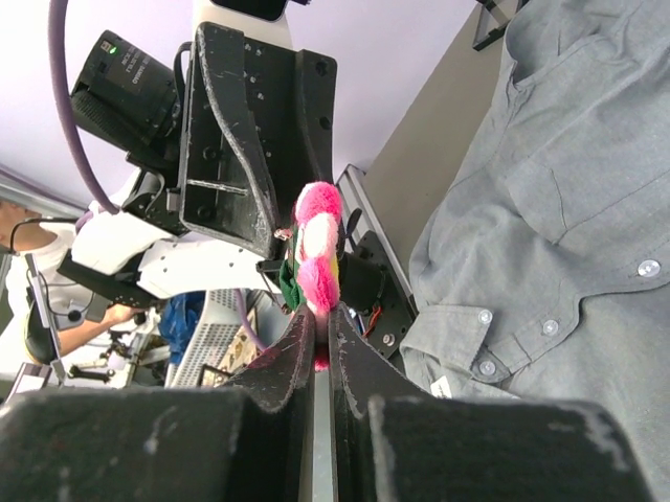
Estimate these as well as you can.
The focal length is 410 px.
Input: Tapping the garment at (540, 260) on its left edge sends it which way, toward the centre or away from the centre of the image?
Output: Away from the centre
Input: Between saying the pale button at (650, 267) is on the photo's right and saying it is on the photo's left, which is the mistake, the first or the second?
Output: The second
